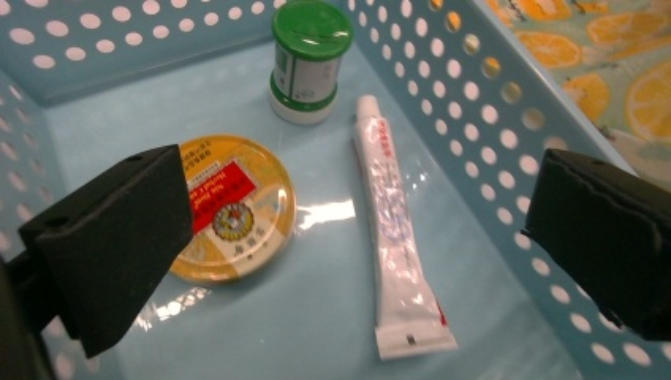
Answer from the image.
> Is the spot at pixel x=293, y=127 at less than 30 centimeters from the camera? Reply YES or NO.
YES
> Is the spot at pixel x=231, y=30 at less than 15 centimeters from the camera? Reply YES or NO.
NO
> Is the spot at pixel x=322, y=311 at less than 32 centimeters from the camera? Reply YES or NO.
YES
